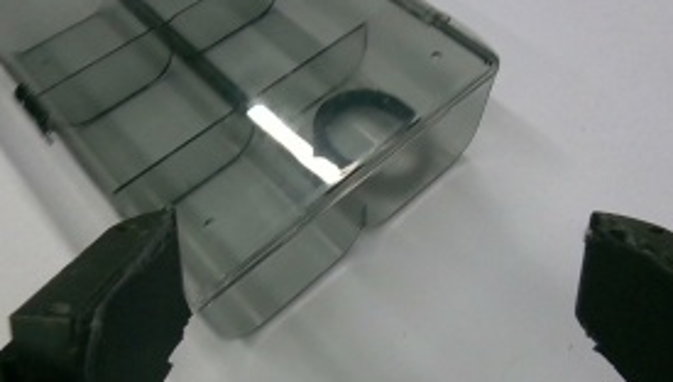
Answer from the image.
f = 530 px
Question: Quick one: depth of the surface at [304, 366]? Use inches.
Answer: 6.8 inches.

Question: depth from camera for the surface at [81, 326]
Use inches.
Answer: 2.5 inches.

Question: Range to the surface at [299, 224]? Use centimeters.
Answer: 14.8 centimeters.

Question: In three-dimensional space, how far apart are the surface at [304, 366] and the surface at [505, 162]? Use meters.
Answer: 0.111 meters.

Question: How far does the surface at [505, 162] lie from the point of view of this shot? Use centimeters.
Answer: 21.2 centimeters.

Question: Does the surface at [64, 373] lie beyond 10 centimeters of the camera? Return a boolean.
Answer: False

